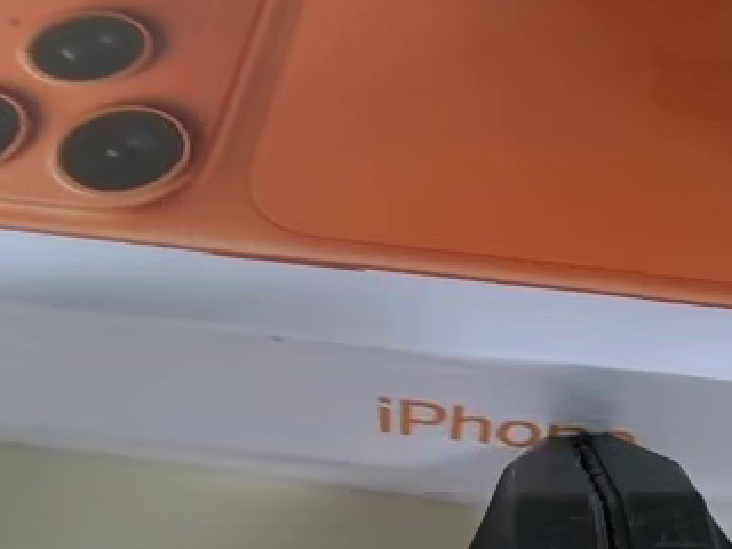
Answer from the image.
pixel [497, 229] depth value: 9.6 cm
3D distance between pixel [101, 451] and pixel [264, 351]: 4.4 cm
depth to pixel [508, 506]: 7.7 cm
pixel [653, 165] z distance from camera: 10.2 cm
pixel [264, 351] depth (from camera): 9.3 cm
